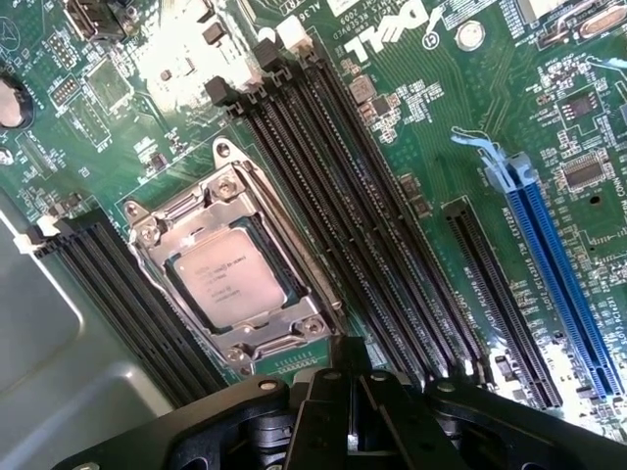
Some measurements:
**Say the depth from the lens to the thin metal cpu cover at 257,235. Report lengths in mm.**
155 millimetres.

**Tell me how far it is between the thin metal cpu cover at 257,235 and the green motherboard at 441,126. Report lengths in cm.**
7.9 centimetres.

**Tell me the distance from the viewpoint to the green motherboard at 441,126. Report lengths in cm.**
12.8 centimetres.

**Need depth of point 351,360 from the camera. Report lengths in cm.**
12.8 centimetres.

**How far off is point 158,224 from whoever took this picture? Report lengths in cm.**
16.6 centimetres.

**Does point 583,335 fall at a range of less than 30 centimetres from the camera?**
Yes.

